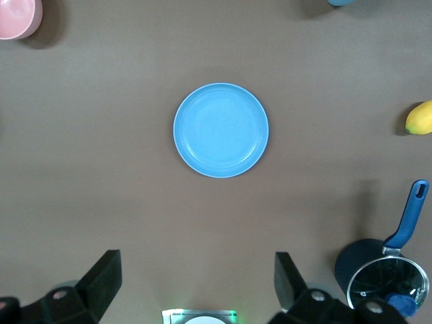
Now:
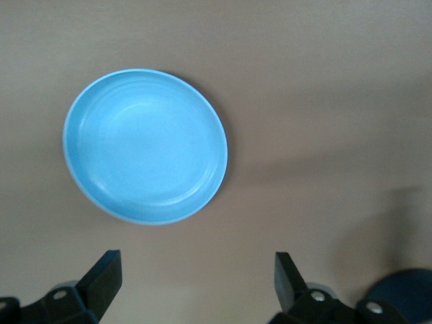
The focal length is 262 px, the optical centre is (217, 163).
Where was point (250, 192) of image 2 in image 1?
[275, 168]
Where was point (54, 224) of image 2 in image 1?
[146, 171]
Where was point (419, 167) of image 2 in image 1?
[377, 167]
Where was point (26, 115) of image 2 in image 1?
[152, 99]
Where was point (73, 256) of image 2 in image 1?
[151, 195]
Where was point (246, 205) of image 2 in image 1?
[270, 176]
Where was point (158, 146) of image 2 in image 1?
[226, 129]
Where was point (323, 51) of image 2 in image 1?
[328, 91]
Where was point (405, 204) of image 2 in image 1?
[368, 191]
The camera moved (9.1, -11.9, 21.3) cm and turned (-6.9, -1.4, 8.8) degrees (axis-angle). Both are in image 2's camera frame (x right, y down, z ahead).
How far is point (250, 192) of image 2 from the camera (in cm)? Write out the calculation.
In image 1: (275, 168)
Lens distortion: small
Without the rotation = (275, 168) rotated by (6.9, 1.4, -8.8) degrees = (280, 127)
Shift in y = 127 - 192 = -65 px
Pixels from centre = 127 - 163 = -36 px
Depth = (focal length × move down - pixels from centre × move ahead) / shift = (262 × (-11.9) - (-36) × 21.3) / (-65) = (-3117.8 - (-766.8)) / (-65) = -2351 / (-65) = 36.2 cm
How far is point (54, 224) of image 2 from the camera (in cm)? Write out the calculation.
In image 1: (146, 171)
Lens distortion: small
Without the rotation = (146, 171) rotated by (6.9, 1.4, -8.8) degrees = (152, 150)
Shift in x = 152 - 54 = 98 px
Pixels from centre = 152 - 217 = -65 px
Depth = (focal length × move right - pixels from centre × move ahead) / shift = (262 × 9.1 - (-65) × 21.3) / 98 = (2384.2 - (-1384.5)) / 98 = 3768.7 / 98 = 38.5 cm
